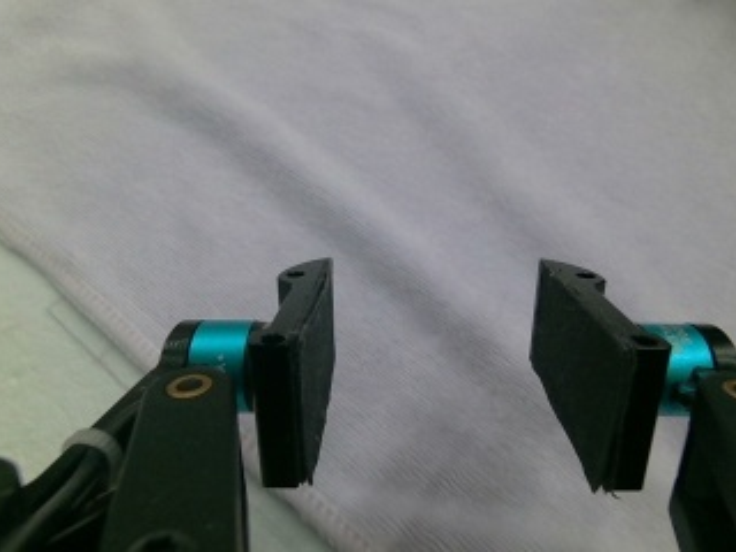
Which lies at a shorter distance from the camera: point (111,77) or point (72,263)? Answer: point (72,263)
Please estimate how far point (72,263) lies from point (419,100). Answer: 13.8 cm
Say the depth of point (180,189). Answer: 17.2 cm
